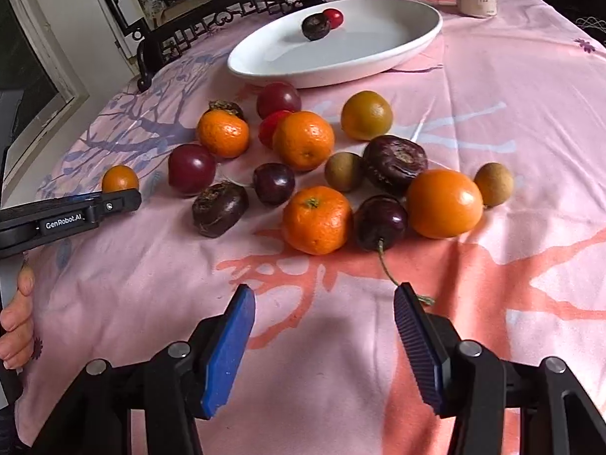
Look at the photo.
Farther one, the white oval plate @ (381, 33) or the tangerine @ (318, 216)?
white oval plate
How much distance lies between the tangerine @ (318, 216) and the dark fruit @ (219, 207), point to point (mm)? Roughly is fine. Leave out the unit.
69
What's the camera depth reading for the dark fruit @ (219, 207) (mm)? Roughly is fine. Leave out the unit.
181
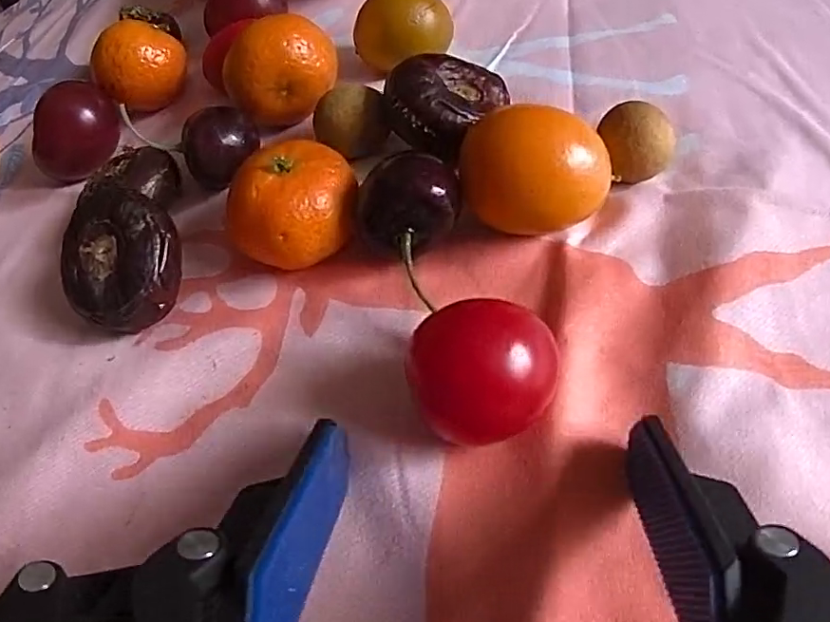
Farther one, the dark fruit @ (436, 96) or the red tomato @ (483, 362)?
dark fruit
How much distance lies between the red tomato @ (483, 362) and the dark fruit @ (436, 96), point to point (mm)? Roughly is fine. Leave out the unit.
87
